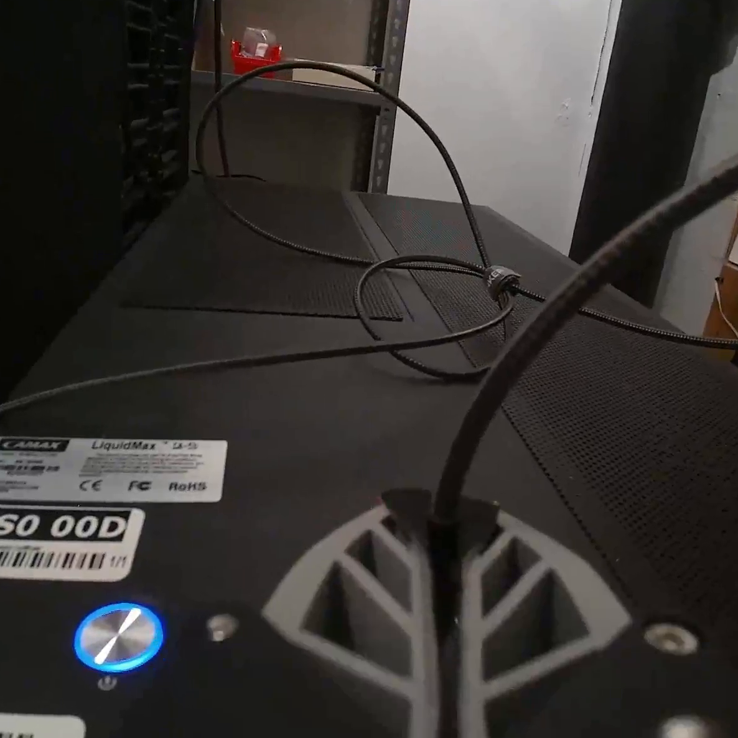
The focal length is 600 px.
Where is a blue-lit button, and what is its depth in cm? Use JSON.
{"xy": [119, 634], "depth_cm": 11.4}
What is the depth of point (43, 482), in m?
0.151
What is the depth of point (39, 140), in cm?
36.7
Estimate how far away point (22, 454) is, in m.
0.159
